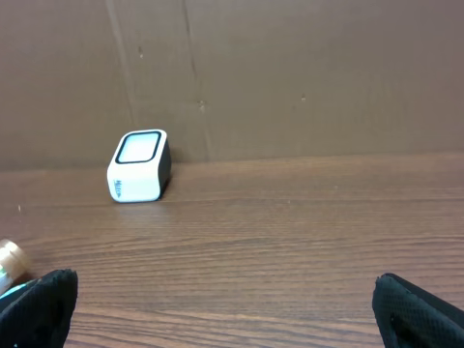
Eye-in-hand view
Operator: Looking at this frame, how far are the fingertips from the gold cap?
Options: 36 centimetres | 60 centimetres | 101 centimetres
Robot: 36 centimetres
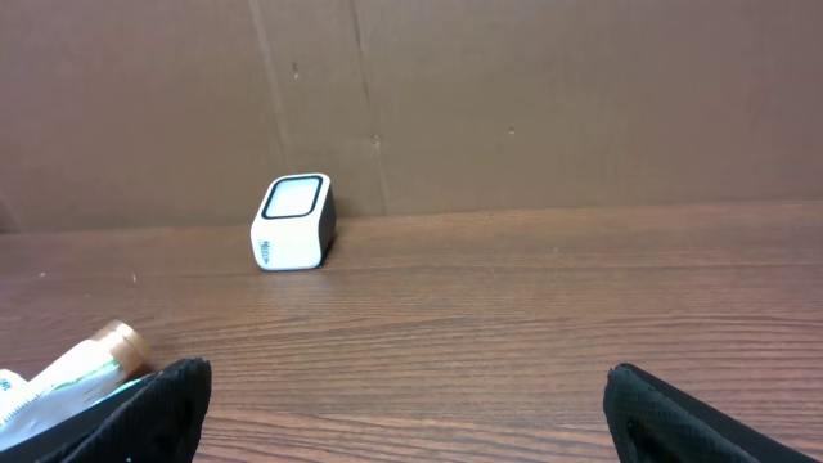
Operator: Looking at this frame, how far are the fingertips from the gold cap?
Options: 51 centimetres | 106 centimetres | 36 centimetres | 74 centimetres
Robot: 36 centimetres
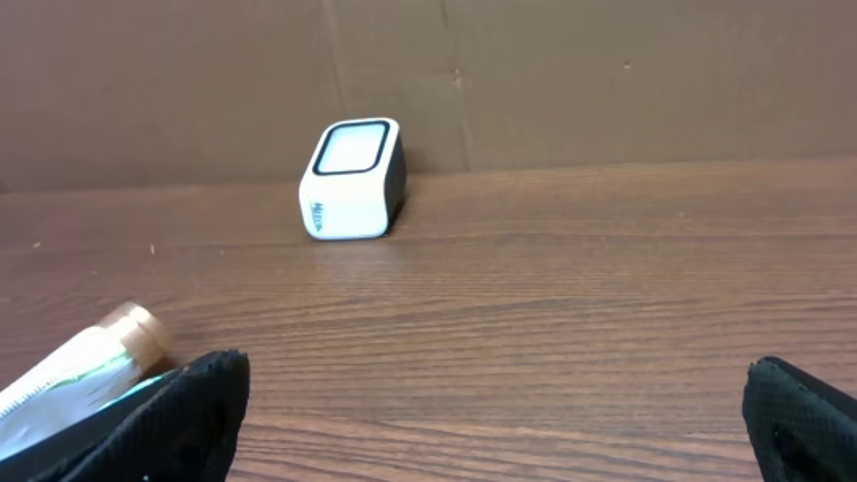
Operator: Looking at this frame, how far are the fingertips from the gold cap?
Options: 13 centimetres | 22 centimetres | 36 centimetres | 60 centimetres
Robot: 36 centimetres
